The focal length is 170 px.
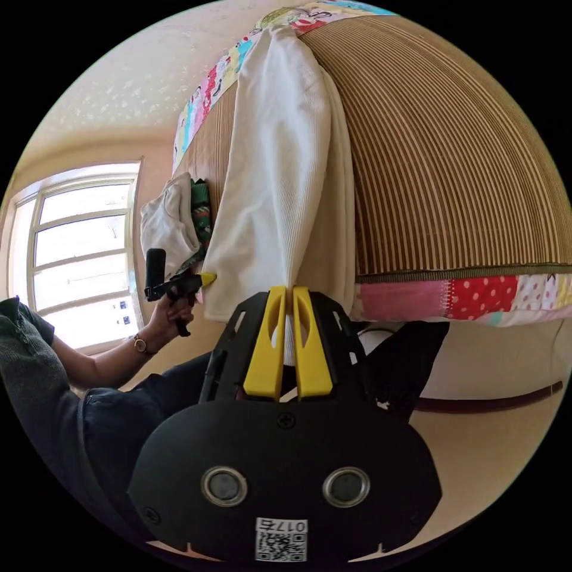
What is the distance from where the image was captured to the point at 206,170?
0.438 m

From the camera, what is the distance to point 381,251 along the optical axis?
17.4 centimetres

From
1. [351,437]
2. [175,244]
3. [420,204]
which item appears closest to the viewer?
[351,437]

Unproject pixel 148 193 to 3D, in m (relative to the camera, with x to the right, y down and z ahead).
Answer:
(-1.179, -0.872, 1.013)

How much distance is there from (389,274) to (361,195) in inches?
4.05

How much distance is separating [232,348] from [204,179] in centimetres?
60.6

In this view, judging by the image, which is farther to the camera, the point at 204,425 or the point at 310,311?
the point at 310,311

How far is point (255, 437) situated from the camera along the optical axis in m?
0.040

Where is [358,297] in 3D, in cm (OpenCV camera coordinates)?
(9.6, 0.5, 19.9)

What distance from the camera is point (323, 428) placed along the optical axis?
42 millimetres

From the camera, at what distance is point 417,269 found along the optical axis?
149mm

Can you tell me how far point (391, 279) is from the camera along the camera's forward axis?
0.171 meters

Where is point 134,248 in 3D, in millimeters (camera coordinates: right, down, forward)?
(-1242, -375, 1043)

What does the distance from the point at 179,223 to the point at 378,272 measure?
0.434 meters

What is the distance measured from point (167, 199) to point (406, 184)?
532 millimetres

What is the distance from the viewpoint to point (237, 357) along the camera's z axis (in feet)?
0.234

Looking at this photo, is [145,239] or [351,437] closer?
[351,437]

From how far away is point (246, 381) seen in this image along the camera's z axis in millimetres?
62

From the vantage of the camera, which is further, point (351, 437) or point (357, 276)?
point (357, 276)

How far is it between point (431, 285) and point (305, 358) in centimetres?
17.0

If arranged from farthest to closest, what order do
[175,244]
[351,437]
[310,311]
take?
[175,244]
[310,311]
[351,437]

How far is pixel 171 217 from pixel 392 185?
46.4 cm

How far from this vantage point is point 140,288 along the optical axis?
1089 mm
